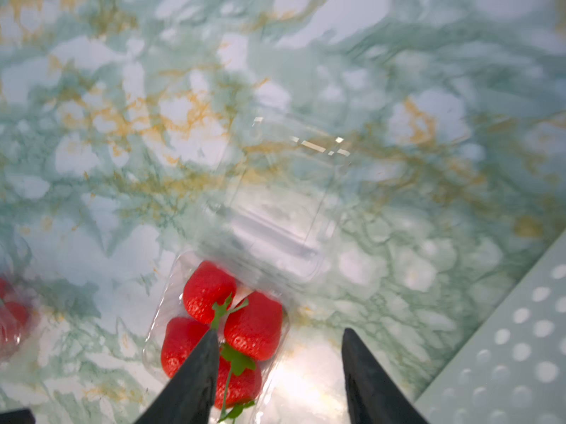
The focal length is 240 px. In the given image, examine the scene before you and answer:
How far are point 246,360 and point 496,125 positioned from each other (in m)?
0.22

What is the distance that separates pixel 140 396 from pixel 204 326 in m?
0.10

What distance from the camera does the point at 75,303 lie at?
0.23 meters

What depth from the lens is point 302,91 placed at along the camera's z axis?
18.4 centimetres

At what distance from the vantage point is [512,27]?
0.16m

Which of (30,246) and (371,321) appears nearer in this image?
(371,321)

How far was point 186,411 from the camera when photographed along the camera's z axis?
0.212ft

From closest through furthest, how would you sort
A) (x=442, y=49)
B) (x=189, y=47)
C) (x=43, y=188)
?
1. (x=442, y=49)
2. (x=189, y=47)
3. (x=43, y=188)

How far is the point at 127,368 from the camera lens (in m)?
0.21

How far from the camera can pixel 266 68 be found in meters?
0.19

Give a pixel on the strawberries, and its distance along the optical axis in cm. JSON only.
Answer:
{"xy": [207, 289], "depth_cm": 17.2}

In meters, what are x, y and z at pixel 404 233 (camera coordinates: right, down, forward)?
(0.084, 0.014, 0.169)

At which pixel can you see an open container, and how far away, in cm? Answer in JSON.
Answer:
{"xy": [175, 272], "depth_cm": 20.5}

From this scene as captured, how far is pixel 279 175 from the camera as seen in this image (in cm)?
18.7

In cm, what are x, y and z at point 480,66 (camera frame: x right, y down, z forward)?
(13.1, -9.0, 16.1)

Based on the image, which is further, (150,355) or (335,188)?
(150,355)

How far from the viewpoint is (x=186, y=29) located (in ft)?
0.67

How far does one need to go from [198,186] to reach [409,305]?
182mm

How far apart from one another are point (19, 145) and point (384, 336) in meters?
0.40
